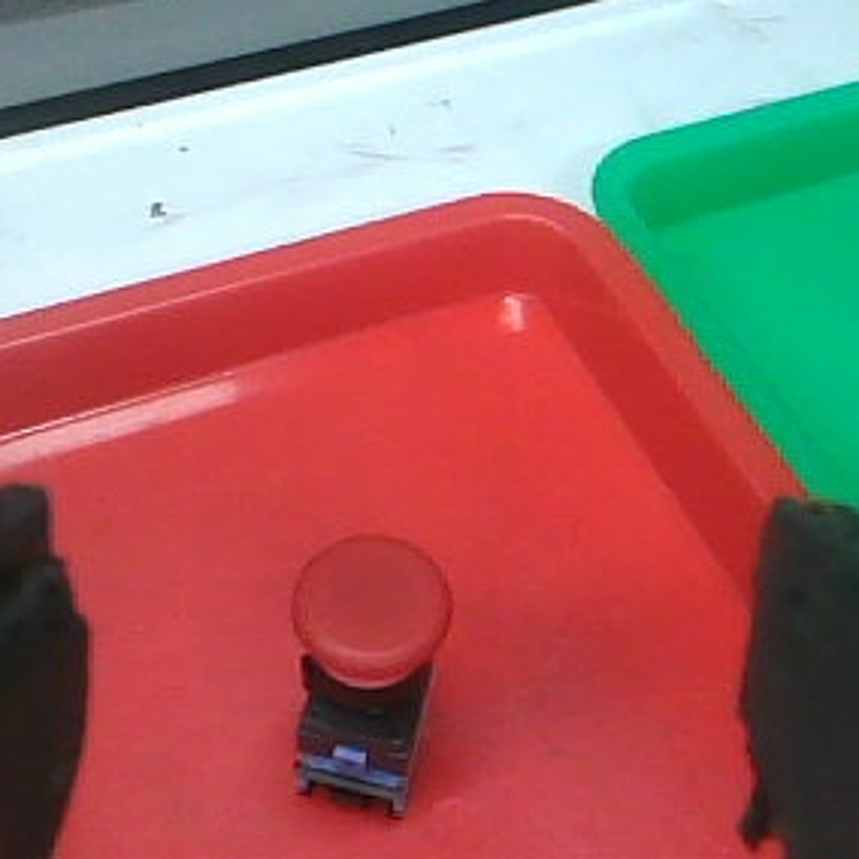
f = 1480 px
[request] How wide must the gripper open to fit around the red button (inches)?
[reply] 1.5 in
[request] What's the distance from my viewpoint to the red button (inches)?
[reply] 13.8 in
